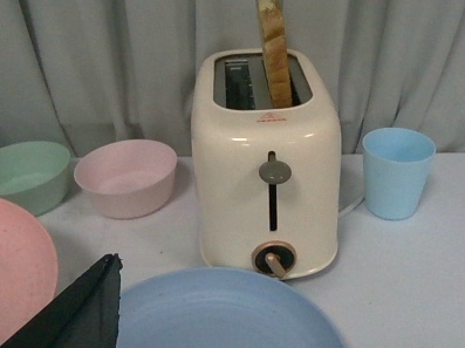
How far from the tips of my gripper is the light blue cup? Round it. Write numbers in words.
Forty centimetres
